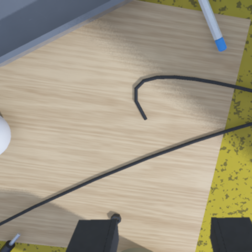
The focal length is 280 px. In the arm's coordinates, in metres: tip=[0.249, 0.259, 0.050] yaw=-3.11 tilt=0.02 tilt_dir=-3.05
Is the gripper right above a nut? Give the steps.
Nut: at (116, 216)
Going straight down, the gripper lands at: (160, 120)
Offset right in the picture ≈ -0.047 m
Offset up in the picture ≈ -0.103 m
Picture right, in the arm's axes = (cos(yaw), sin(yaw)) = (cos(-3.11), sin(-3.11)) = (-1.000, -0.032)
Picture up, in the arm's axes = (-sin(yaw), cos(yaw)) = (0.032, -1.000)
Move = offset right × picture right + offset up × picture up = -0.047 × (-1.000, -0.032) + (-0.103) × (0.032, -1.000) = (0.044, 0.105) m
Goal = tip + move = (0.249, 0.259) + (0.044, 0.105) = (0.293, 0.364) m
Distance to move = √(0.044² + 0.105²) = 0.114 m
Lined up (within 0.02 m)? 0.114 ≥ 0.02, so no
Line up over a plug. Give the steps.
Plug: at (10, 244)
Going straight down, the gripper lands at: (160, 120)
Offset right in the picture ≈ -0.161 m
Offset up in the picture ≈ -0.132 m
Picture right, in the arm's axes = (cos(yaw), sin(yaw)) = (cos(-3.11), sin(-3.11)) = (-1.000, -0.032)
Picture up, in the arm's axes = (-sin(yaw), cos(yaw)) = (0.032, -1.000)
Move = offset right × picture right + offset up × picture up = -0.161 × (-1.000, -0.032) + (-0.132) × (0.032, -1.000) = (0.157, 0.137) m
Goal = tip + move = (0.249, 0.259) + (0.157, 0.137) = (0.406, 0.396) m
Distance to move = √(0.157² + 0.137²) = 0.208 m
Lined up before the move (within 0.02 m)? 0.208 ≥ 0.02, so no
